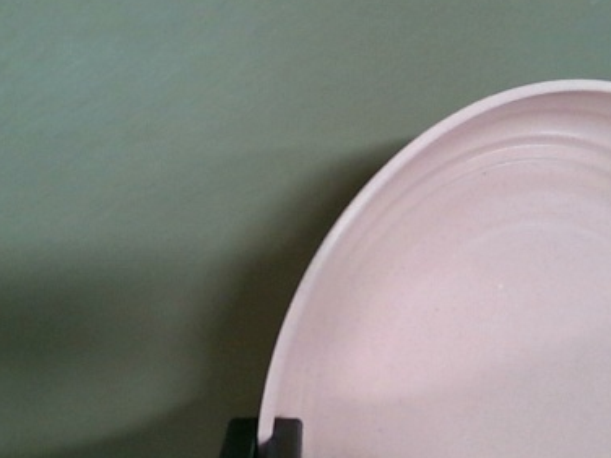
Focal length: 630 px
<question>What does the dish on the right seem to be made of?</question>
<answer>It seems to be made of a hard, smooth material such as plastic.</answer>
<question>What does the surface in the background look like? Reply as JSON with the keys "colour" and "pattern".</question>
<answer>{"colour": "greyish green", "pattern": "plain"}</answer>
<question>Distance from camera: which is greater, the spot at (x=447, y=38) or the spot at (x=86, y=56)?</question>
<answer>The spot at (x=447, y=38)</answer>
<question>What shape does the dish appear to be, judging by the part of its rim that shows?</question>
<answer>It appears to be round, with a curved rim.</answer>
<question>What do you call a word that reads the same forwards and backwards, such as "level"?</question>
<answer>A word that reads the same in both directions is called a palindrome.</answer>
